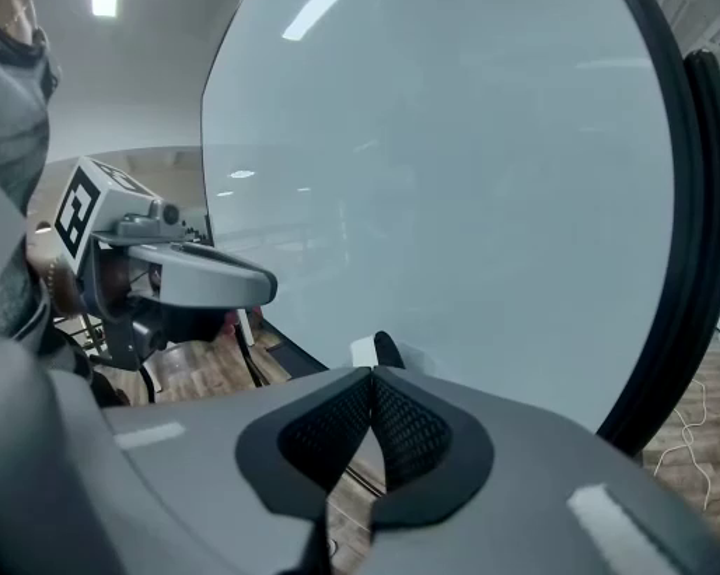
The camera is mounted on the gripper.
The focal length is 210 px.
Could you figure out which of the spot at (194, 197) and the spot at (236, 302) is farther away? Answer in JSON. -> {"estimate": "spot at (194, 197)"}
Taking 22 inches as the threshold, is the spot at (355, 333) beyond it from the camera? Answer in JSON. -> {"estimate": false}
how far away is the spot at (367, 287) from the camera in this shot
(in inches) Answer in JSON. -> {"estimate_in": 8.4}
Tell me how far into the scene the spot at (434, 290) sits, measured from the camera. (in inches) Answer in JSON. -> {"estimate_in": 6.3}
Judge whether the spot at (318, 253) lies more than 5 inches away from the camera. Answer in JSON. -> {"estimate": true}
Work out how far the spot at (315, 259) is from the camera's viewpoint. (in inches) Answer in JSON. -> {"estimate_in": 10.6}
